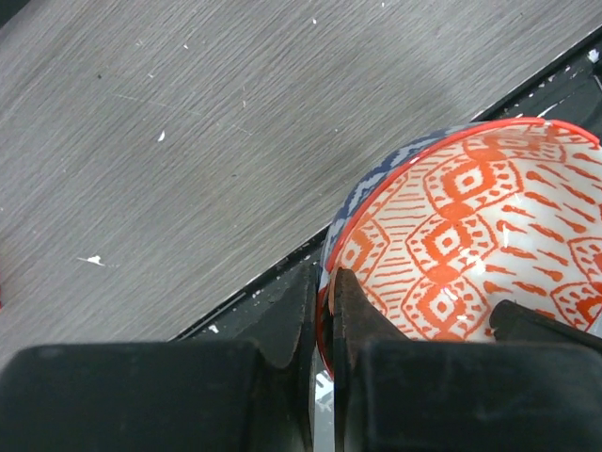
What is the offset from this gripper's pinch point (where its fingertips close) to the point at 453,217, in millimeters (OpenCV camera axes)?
(57, -23, 21)

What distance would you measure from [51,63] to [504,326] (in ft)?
1.140

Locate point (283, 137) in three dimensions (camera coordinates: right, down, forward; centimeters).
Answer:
(-1.3, -6.9, 31.8)

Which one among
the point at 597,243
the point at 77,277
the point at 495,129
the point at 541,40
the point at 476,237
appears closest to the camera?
the point at 495,129

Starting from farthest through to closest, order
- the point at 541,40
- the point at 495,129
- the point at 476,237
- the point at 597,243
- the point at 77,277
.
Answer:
the point at 77,277 > the point at 541,40 > the point at 476,237 > the point at 597,243 > the point at 495,129

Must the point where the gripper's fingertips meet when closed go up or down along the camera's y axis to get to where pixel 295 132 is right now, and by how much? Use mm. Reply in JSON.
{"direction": "up", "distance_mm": 91}

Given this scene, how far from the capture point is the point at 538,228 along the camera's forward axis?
0.521 ft

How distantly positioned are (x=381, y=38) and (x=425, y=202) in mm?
177

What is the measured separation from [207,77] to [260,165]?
75 mm

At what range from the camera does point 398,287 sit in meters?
0.177

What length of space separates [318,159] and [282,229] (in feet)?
0.217

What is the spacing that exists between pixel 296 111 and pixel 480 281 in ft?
0.633

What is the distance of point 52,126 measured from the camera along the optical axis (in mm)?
328

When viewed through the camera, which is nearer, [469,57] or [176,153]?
[469,57]

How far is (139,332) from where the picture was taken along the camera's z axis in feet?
1.278

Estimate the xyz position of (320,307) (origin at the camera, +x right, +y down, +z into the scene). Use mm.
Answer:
(5, 21, 103)

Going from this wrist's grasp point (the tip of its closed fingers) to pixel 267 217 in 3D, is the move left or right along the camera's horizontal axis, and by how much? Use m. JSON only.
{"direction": "left", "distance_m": 0.035}

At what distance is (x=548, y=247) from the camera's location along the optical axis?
158 mm

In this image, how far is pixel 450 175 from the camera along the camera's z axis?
0.158 metres

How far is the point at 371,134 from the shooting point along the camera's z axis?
0.313m

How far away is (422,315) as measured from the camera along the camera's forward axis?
179 millimetres

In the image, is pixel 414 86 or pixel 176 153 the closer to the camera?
pixel 414 86

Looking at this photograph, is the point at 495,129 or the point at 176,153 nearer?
the point at 495,129

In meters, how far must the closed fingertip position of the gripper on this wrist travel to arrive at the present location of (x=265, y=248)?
0.206

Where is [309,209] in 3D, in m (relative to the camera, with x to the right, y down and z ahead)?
(0.008, -0.014, 0.337)

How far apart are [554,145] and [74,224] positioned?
1.173 ft

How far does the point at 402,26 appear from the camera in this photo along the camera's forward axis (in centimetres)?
28.6
